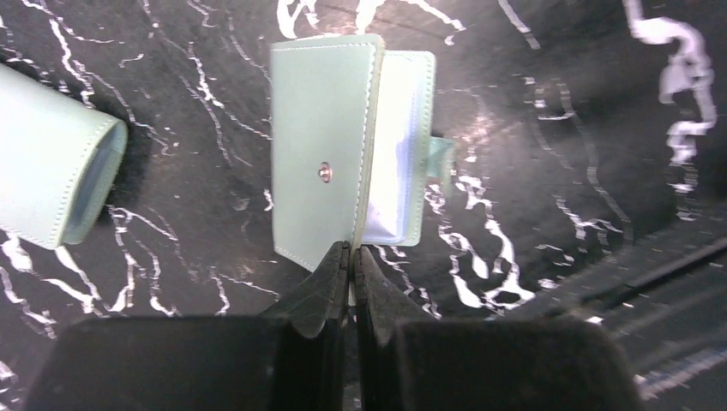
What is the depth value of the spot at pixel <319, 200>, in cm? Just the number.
15.1
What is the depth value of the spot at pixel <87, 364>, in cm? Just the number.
3.1
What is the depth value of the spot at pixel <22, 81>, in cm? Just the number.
17.6
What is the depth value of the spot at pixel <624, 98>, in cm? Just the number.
19.1
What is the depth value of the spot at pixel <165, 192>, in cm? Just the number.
20.8
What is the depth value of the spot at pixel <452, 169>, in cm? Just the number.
20.3
